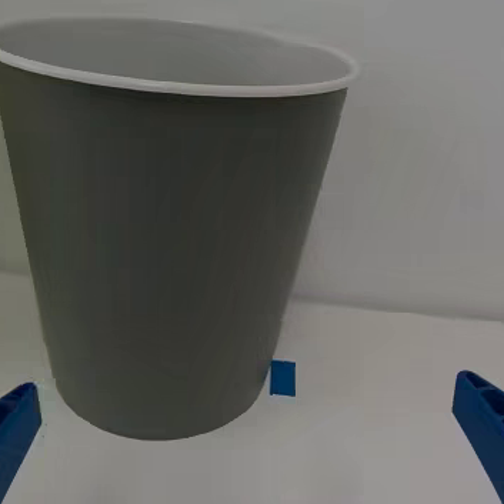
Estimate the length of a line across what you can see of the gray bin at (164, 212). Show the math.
Real size ≈ 27.7 cm
Edges: (118, 433), (172, 23)
Size in pixels = sqrt((172 - 118)^2 + (433 - 23)^2) = 414 px
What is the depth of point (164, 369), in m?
0.321
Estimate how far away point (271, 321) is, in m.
0.352
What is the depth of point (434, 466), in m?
0.360
